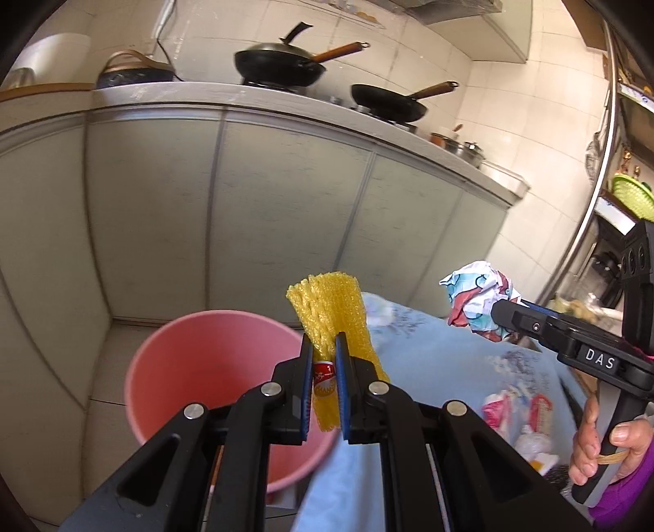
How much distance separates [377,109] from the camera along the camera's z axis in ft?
2.452

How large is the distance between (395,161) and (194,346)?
2.173 feet

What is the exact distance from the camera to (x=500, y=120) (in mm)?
861

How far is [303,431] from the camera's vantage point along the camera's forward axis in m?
0.064

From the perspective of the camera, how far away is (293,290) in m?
0.146

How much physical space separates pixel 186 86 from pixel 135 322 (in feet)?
2.448

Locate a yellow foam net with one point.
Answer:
(332, 316)

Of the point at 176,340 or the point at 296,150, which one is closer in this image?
the point at 176,340

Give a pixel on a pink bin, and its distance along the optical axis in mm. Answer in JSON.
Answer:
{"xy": [195, 368], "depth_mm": 303}

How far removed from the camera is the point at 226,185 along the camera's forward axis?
55.5 cm

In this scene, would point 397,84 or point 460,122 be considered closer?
point 397,84

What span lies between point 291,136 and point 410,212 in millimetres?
445

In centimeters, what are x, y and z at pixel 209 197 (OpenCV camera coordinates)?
(-28.9, -19.9, 55.8)

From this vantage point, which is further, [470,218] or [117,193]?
[470,218]

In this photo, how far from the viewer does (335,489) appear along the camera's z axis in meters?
0.164

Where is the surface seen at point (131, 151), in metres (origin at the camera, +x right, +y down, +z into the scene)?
(-0.462, -0.301, 0.410)

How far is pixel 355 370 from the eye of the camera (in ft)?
0.299

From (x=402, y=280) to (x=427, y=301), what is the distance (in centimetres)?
24.5

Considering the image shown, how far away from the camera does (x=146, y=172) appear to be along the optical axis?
0.458 m
